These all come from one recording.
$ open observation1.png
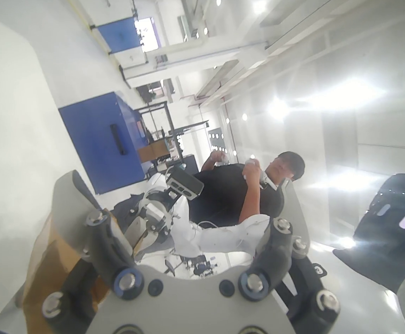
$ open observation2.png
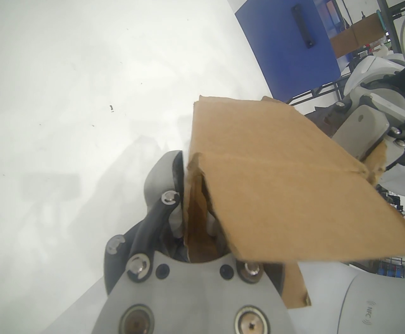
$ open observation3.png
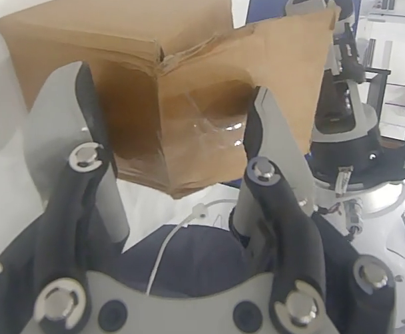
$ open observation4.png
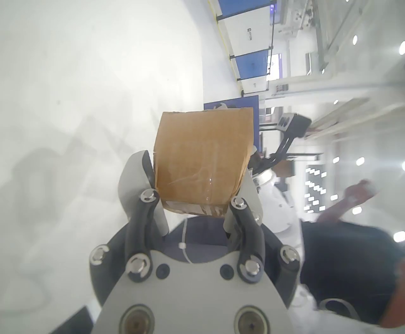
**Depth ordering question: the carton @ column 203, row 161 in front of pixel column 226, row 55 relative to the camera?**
yes

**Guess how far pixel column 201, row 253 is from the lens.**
about 2.5 feet

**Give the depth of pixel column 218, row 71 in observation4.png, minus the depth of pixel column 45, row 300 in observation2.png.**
9.9 feet

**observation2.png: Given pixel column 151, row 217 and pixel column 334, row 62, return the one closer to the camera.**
pixel column 151, row 217

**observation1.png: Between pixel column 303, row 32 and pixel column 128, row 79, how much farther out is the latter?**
about 4.8 feet

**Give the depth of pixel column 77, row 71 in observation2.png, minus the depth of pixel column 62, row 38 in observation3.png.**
0.4 feet

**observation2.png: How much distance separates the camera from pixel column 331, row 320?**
about 0.7 feet

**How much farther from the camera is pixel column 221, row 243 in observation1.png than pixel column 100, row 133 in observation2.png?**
1.2 feet

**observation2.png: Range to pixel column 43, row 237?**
about 0.6 feet

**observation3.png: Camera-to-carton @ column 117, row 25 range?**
about 0.4 feet

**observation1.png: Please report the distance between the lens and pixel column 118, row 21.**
about 11.9 feet

